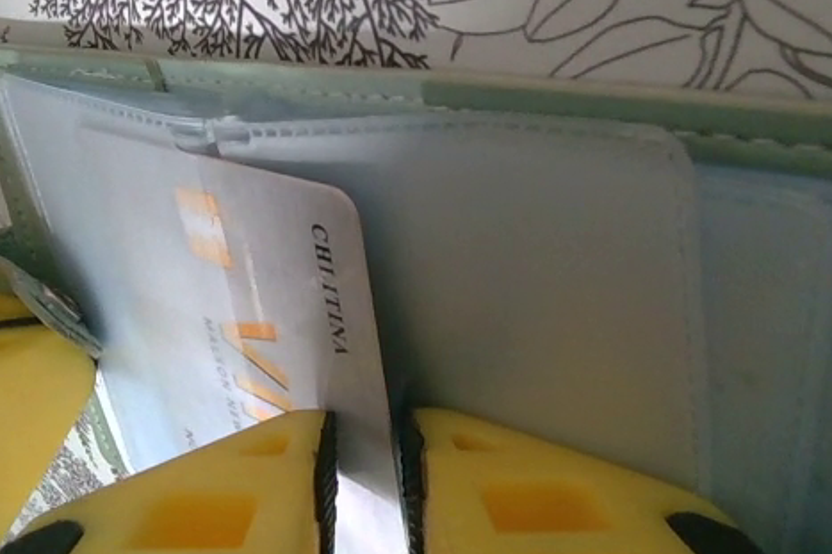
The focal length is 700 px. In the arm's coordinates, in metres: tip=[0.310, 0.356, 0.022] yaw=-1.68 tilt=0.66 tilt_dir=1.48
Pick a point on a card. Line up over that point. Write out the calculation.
Card: at (259, 280)
Where the gripper would land: (370, 439)
Offset right in the image ≈ -0.017 m
Offset up in the image ≈ 0.019 m
Image right, in the arm's axes = (cos(yaw), sin(yaw)) = (cos(-1.68), sin(-1.68)) = (-0.109, -0.994)
Image up, in the arm's axes = (-sin(yaw), cos(yaw)) = (0.994, -0.109)
Move = offset right * image right + offset up * image up = -0.017 * (-0.109, -0.994) + 0.019 * (0.994, -0.109) = (0.021, 0.015) m
Target = tip + move = (0.310, 0.356) + (0.021, 0.015) = (0.331, 0.371) m
Length of the move = sqrt(0.021^2 + 0.015^2) = 0.026 m
Lined up before the move (within 0.02 m)? 0.026 >= 0.02, so no
